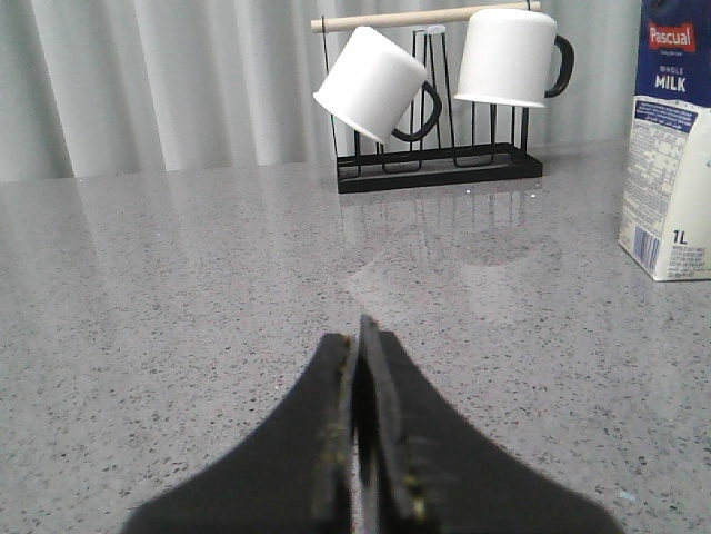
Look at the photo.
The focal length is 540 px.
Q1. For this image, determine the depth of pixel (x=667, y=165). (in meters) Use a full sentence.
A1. The camera is separated from pixel (x=667, y=165) by 0.341 m.

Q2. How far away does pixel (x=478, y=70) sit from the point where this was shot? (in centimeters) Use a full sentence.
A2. In camera coordinates, pixel (x=478, y=70) has a depth of 54.6 cm.

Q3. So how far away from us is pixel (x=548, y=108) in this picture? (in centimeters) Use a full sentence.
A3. Looking through the camera, pixel (x=548, y=108) is about 77.0 cm away.

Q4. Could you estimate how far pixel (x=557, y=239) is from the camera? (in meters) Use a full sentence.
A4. Pixel (x=557, y=239) sits 0.433 m from the camera.

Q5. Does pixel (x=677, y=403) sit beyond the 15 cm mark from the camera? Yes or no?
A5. Yes

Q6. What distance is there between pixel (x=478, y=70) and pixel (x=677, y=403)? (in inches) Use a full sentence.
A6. Measured point to point, pixel (x=478, y=70) and pixel (x=677, y=403) are 15.3 in apart.

